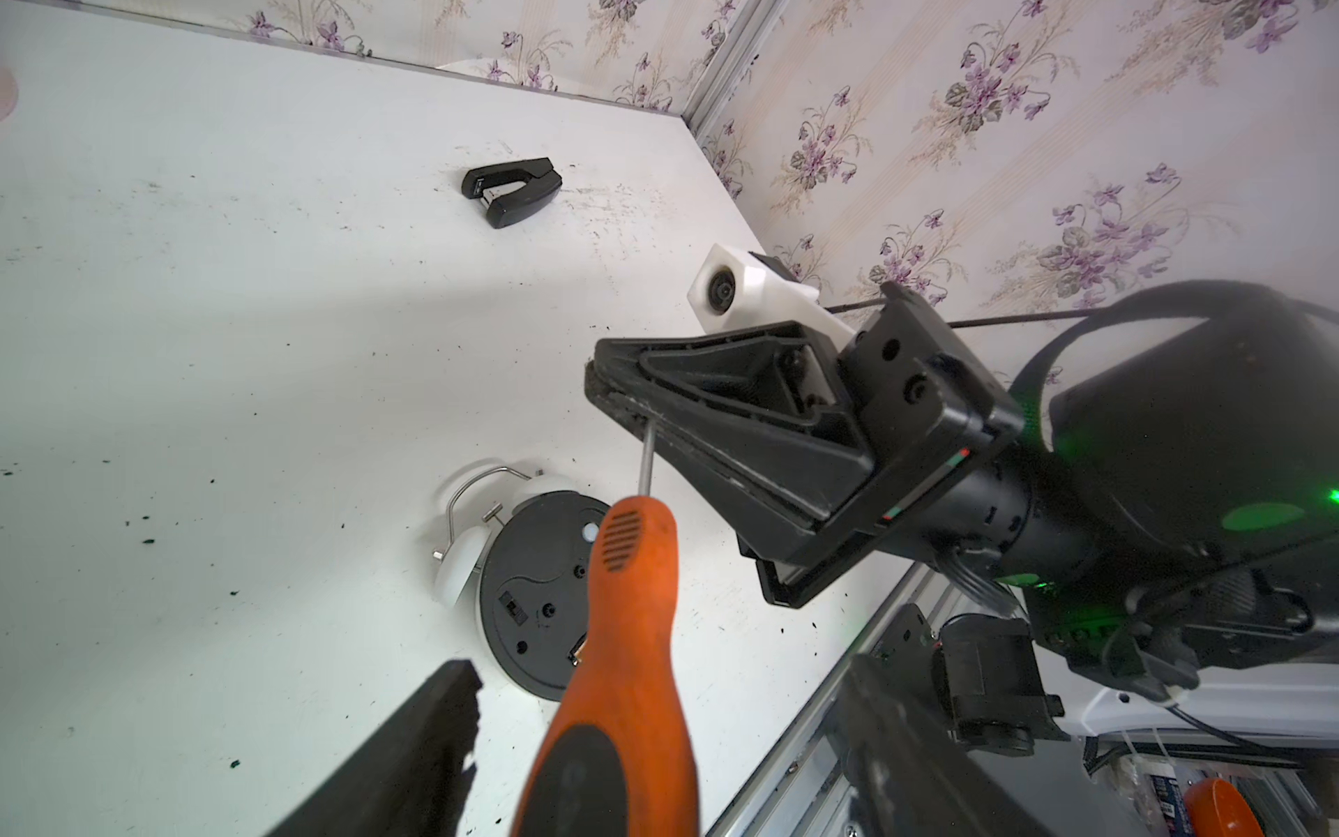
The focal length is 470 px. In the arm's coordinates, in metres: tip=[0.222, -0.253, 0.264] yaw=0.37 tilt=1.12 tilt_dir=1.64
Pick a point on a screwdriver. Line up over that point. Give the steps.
Screwdriver: at (611, 780)
Spot straight below the gripper: (441, 714)
Error right in the image ≈ -0.021 m (measured parallel to the ground, though from here the point appears right of the landing spot)
Error up in the image ≈ -0.013 m
Image right, in the arm's axes = (cos(yaw), sin(yaw)) = (cos(0.37), sin(0.37)) = (0.932, 0.362)
Image up, in the arm's axes = (-sin(yaw), cos(yaw)) = (-0.362, 0.932)
Move = error right · image right + error up · image up = -0.021 · (0.932, 0.362) + (-0.013) · (-0.362, 0.932) = (-0.015, -0.020) m
New position = tip + move = (0.222, -0.253) + (-0.015, -0.020) = (0.207, -0.273) m
Distance to move = √((-0.015)² + (-0.020)²) = 0.025 m
Lined up to begin with (within 0.02 m)? 0.025 ≥ 0.02, so no
